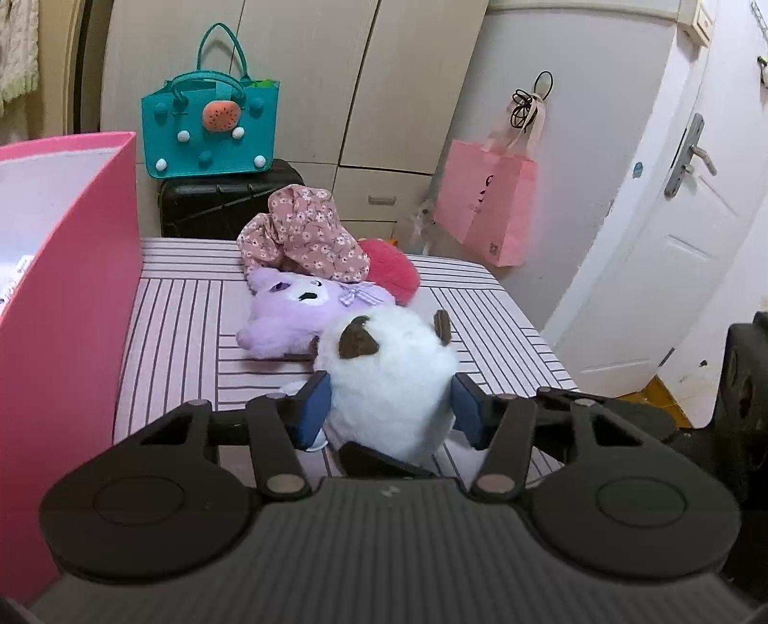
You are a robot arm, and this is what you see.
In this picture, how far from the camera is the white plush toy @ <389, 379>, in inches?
5.5 in

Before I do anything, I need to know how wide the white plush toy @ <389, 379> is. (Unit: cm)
6.2 cm

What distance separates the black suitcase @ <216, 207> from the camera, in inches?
27.1 in

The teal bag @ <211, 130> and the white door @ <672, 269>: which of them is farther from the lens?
The white door

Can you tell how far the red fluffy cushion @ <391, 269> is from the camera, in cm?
26.7 cm

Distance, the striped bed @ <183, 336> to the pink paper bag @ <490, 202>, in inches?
29.7 in

